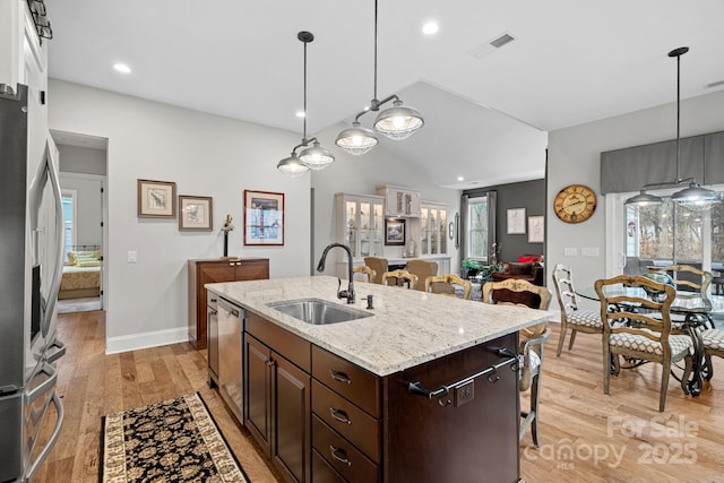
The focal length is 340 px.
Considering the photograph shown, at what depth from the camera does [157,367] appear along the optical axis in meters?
3.39

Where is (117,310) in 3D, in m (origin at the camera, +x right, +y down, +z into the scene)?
(-2.76, 0.78, 3.86)

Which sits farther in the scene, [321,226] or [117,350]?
[321,226]

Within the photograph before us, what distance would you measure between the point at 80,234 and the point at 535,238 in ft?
36.3

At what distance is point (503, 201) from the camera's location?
9047 mm

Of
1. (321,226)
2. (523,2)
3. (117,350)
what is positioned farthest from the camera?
(321,226)

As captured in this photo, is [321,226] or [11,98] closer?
[11,98]

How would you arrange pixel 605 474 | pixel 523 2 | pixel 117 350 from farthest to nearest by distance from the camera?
pixel 117 350 > pixel 523 2 > pixel 605 474

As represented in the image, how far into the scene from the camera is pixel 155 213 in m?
4.07

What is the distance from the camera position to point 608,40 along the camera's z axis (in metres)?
2.86

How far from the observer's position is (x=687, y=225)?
163 inches

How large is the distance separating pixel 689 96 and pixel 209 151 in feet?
18.8

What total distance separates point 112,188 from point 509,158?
21.7 ft

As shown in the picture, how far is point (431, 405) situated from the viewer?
49.3 inches

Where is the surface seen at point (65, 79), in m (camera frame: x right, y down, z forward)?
(-3.07, -1.67, 3.54)

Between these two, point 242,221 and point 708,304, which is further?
point 242,221

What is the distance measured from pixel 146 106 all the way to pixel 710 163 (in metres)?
6.37

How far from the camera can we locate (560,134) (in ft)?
16.4

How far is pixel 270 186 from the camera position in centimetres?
493

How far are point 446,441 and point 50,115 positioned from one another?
4607 mm

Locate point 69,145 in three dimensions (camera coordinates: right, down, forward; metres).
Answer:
(-4.26, -1.40, 4.98)

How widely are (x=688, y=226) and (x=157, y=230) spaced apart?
640 centimetres

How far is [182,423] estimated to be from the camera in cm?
232
